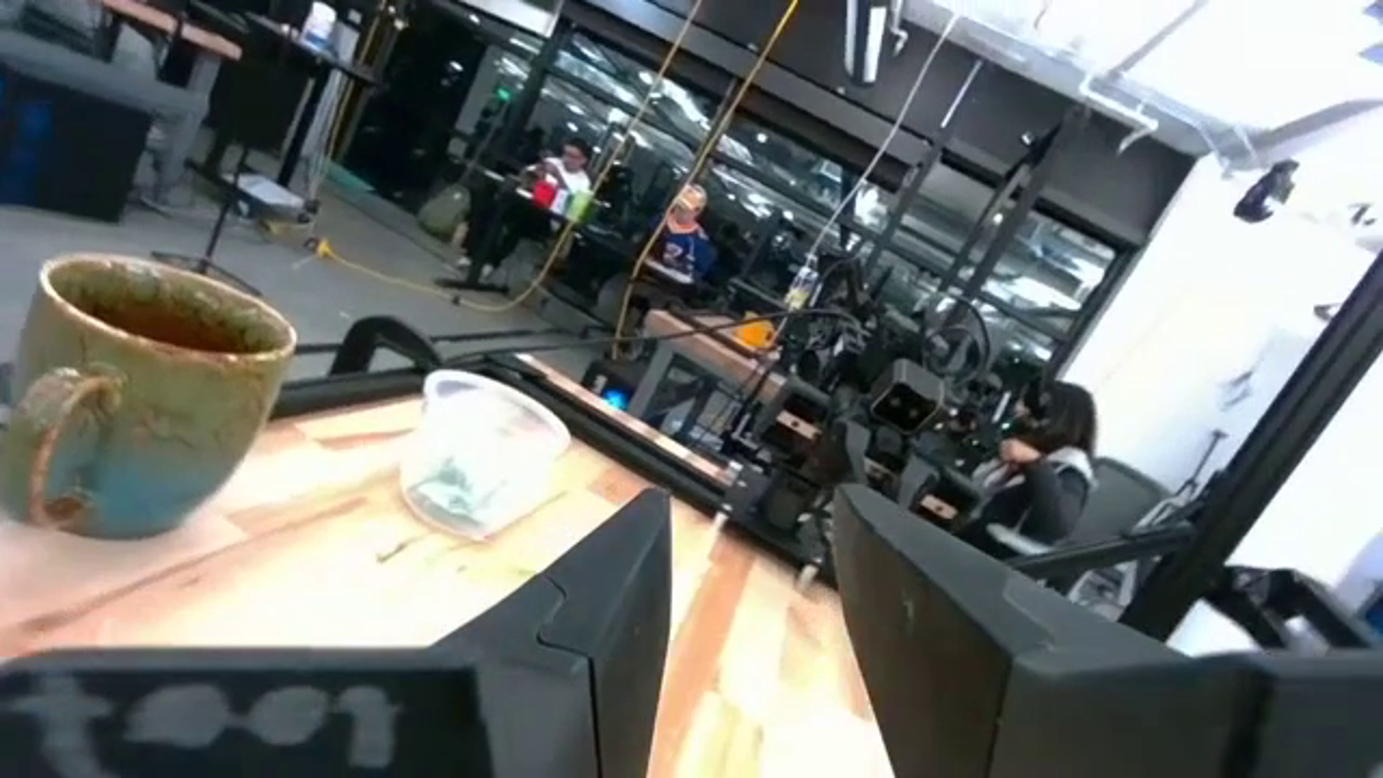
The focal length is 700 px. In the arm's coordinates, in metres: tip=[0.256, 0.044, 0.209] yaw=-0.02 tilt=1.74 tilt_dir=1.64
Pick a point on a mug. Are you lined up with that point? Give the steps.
Mug: pixel (156, 353)
Going straight down, the gripper lands: below the picture
Error right in the picture ~ -0.210 m
Error up in the picture ~ 0.180 m
Picture right, in the arm's axes = (cos(yaw), sin(yaw)) = (cos(-0.02), sin(-0.02)) = (1.000, -0.020)
Picture up, in the arm's axes = (-sin(yaw), cos(yaw)) = (0.020, 1.000)
Move = error right * picture right + error up * picture up = -0.210 * (1.000, -0.020) + 0.180 * (0.020, 1.000) = (-0.206, 0.184) m
Target = tip + move = (0.256, 0.044) + (-0.206, 0.184) = (0.050, 0.228) m
Length of the move = sqrt((-0.206)**2 + 0.184**2) = 0.276 m
Lined up (within 0.02 m)? 0.276 >= 0.02, so no
